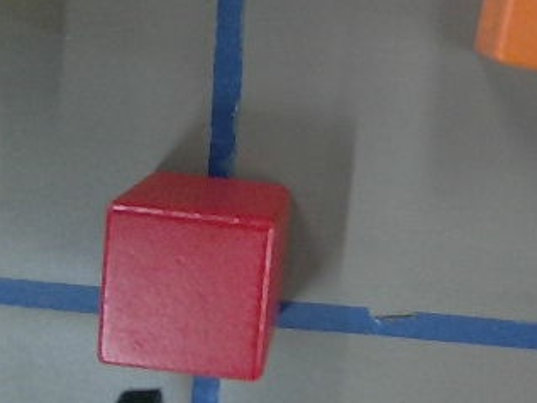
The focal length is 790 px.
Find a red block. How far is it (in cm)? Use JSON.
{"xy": [195, 244], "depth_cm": 21.9}
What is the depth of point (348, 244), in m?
0.268
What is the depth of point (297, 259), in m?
0.270
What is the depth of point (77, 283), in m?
0.275
